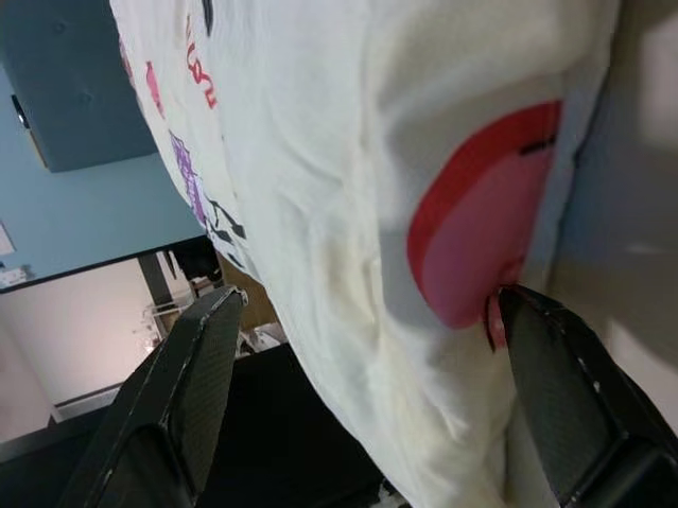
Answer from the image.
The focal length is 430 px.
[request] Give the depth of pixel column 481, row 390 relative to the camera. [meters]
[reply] About 0.117 meters
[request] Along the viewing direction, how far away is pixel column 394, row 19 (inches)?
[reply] About 2.9 inches
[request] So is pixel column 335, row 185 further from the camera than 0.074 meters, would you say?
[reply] Yep
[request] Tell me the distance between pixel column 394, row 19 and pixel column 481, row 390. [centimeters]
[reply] About 9.4 centimeters
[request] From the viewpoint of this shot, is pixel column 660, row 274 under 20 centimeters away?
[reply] Yep
